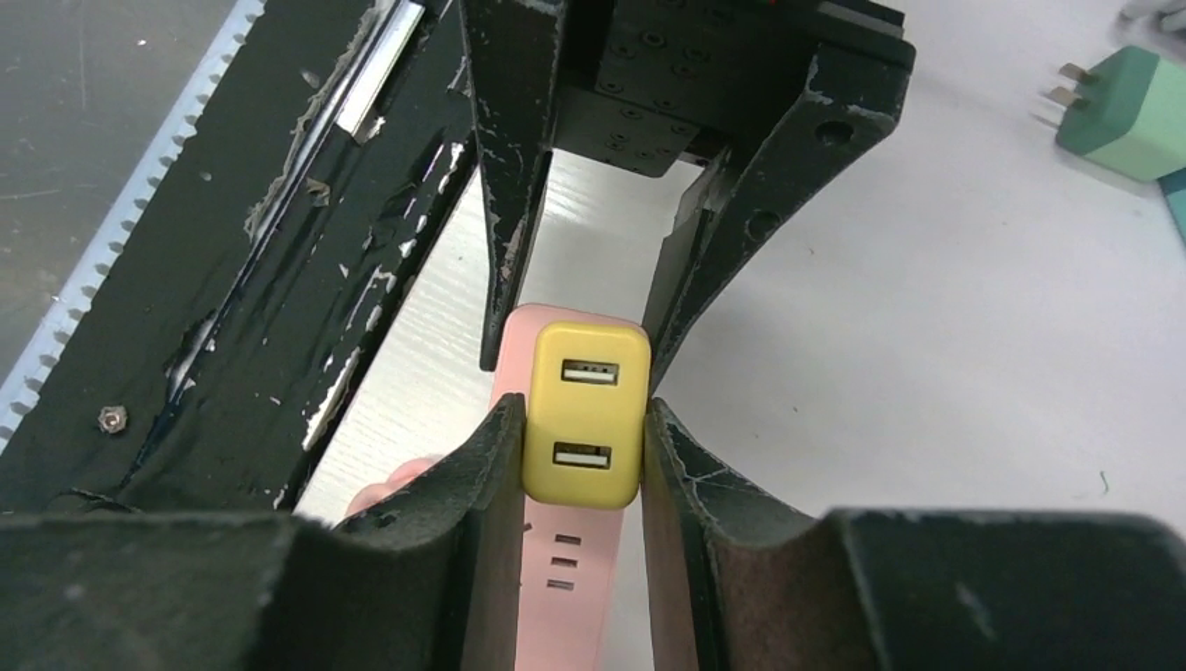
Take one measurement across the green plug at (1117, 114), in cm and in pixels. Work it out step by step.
Physical span: about 5.1 cm
Edge pixels: (1117, 52), (1117, 171)
Span in pixels = 171 - 52 = 119 px
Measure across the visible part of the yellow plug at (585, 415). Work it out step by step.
Physical span: about 3.9 cm
Edge pixels: (577, 506), (595, 324)
Span in pixels = sqrt((595 - 577)^2 + (506 - 324)^2) = 183 px
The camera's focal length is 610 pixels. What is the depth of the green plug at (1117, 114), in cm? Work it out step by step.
Depth = focal length * physical span / span in pixels = 610 * 5.1 / 119 = 26.1 cm
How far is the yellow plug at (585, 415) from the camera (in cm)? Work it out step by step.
Depth = focal length * physical span / span in pixels = 610 * 3.9 / 183 = 13.0 cm
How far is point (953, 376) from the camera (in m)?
0.262
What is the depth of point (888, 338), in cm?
26.4
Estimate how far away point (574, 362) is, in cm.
13.2
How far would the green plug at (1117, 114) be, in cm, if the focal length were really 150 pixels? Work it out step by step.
Depth = focal length * physical span / span in pixels = 150 * 5.1 / 119 = 6.4 cm
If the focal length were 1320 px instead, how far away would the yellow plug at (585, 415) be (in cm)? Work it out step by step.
Depth = focal length * physical span / span in pixels = 1320 * 3.9 / 183 = 28.1 cm
